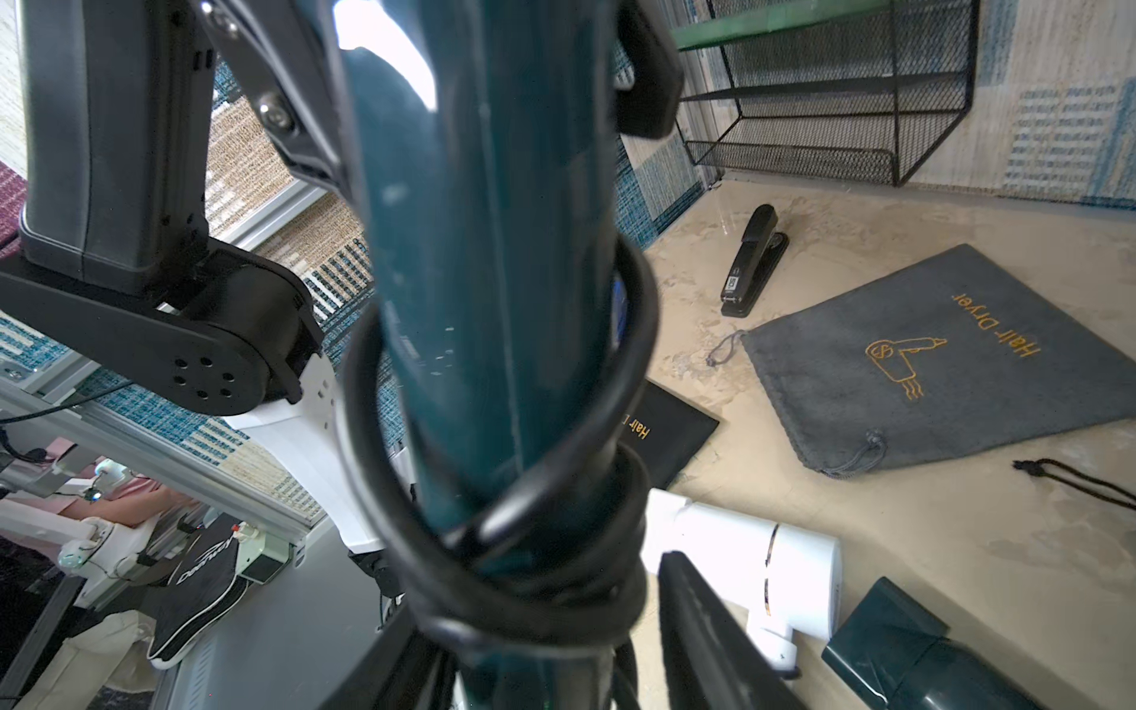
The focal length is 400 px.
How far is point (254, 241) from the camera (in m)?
0.529
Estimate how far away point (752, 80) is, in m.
0.633
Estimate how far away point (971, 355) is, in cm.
37.3
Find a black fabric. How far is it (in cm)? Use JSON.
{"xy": [936, 365], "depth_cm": 38.5}
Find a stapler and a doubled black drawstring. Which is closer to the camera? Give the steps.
Stapler: pixel (763, 247), depth ~ 55.7 cm
Doubled black drawstring: pixel (1031, 467), depth ~ 30.9 cm
Compare the depths: 30.9 < 55.7
Answer: doubled black drawstring
